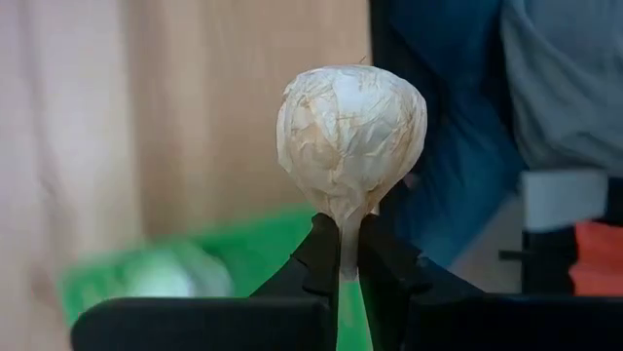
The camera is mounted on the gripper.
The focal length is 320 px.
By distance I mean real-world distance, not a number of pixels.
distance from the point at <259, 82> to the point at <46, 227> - 15.8 cm.
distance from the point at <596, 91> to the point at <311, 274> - 50.1 cm.
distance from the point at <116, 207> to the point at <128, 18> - 11.6 cm.
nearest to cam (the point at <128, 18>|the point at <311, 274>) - The point at <311, 274>.
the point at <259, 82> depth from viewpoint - 23.0 cm.
